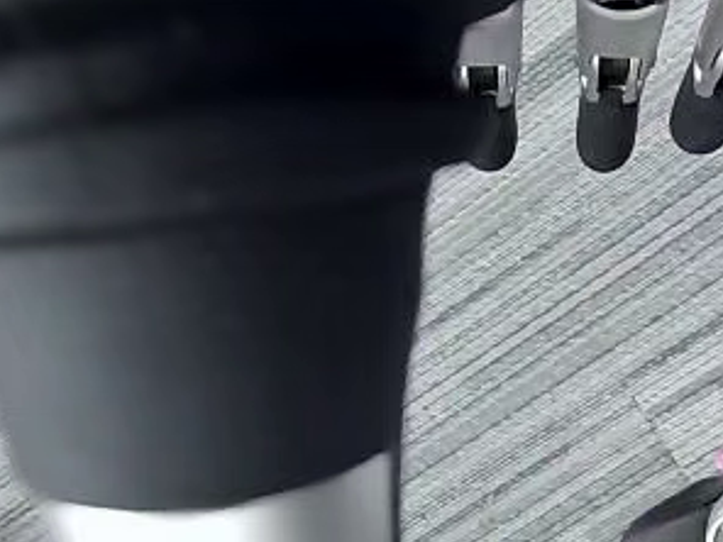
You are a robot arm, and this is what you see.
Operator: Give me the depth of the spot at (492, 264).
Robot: ~62.8cm
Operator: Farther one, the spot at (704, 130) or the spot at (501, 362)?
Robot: the spot at (501, 362)
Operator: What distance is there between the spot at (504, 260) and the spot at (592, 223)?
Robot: ~8.1cm
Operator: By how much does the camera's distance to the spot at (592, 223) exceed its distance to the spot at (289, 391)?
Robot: ~54.8cm
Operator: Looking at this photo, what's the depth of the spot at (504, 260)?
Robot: ~62.4cm
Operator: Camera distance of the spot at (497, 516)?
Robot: ~58.7cm
